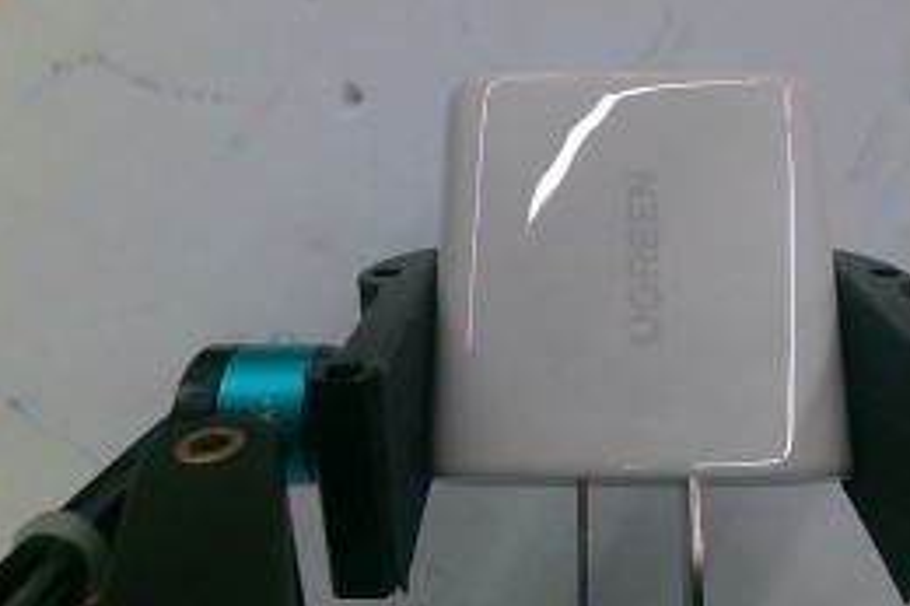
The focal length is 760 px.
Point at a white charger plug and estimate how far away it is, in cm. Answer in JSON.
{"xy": [638, 310], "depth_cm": 9.3}
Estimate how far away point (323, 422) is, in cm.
7.4
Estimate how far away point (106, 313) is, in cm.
15.4
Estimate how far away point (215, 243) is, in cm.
16.0
